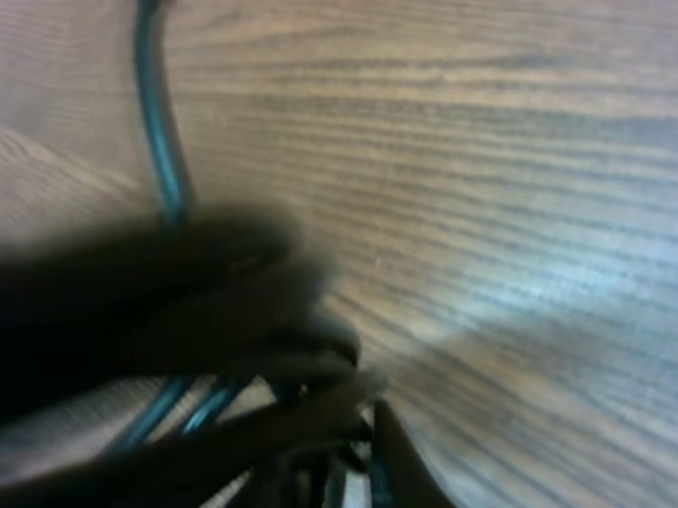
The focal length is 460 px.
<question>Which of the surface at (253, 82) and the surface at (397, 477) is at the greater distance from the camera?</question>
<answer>surface at (253, 82)</answer>
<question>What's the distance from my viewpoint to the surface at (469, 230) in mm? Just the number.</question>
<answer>186</answer>
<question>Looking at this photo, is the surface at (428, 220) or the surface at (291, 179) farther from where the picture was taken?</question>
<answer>surface at (291, 179)</answer>
